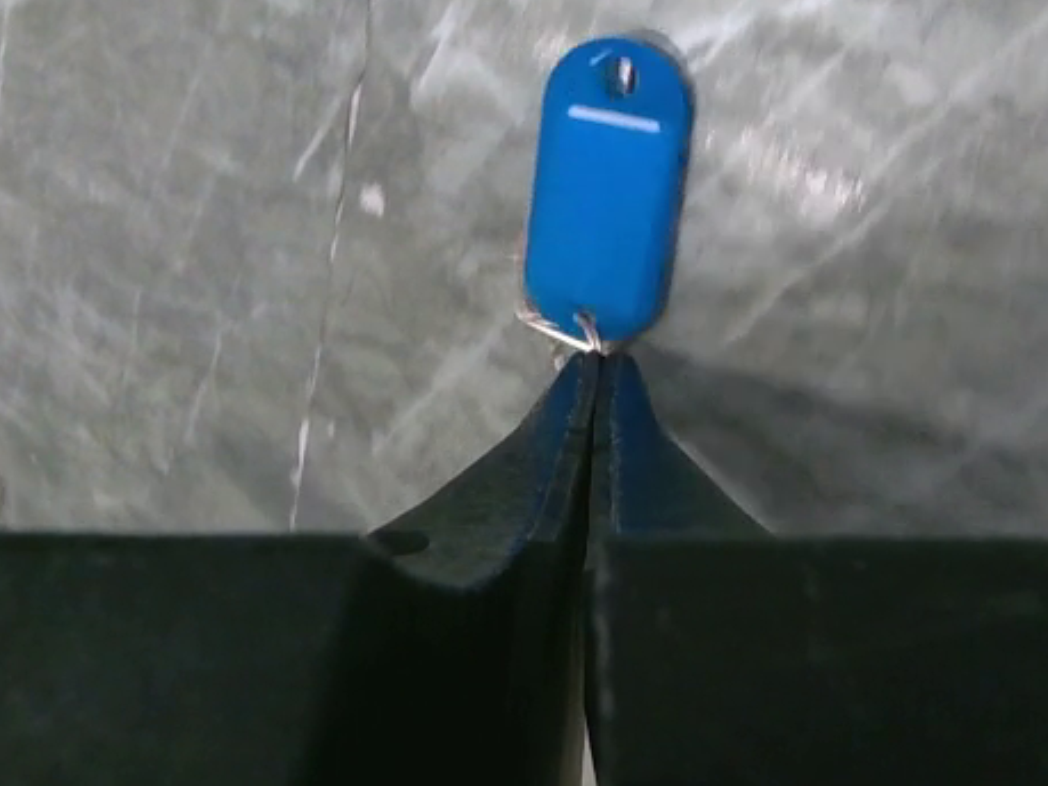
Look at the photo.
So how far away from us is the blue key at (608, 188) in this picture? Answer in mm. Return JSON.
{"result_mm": 137}

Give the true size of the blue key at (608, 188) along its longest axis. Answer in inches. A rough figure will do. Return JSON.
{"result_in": 2}

